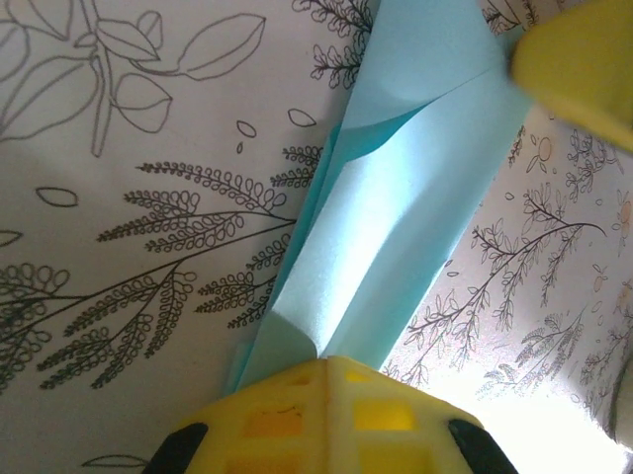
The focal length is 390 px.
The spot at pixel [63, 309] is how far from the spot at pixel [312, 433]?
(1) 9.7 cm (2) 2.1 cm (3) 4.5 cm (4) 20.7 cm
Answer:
3
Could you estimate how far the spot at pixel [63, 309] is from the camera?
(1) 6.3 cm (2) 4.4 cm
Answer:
1
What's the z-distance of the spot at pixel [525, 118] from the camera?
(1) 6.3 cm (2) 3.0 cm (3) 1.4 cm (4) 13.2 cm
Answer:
4
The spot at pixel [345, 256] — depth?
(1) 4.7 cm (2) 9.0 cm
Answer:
2
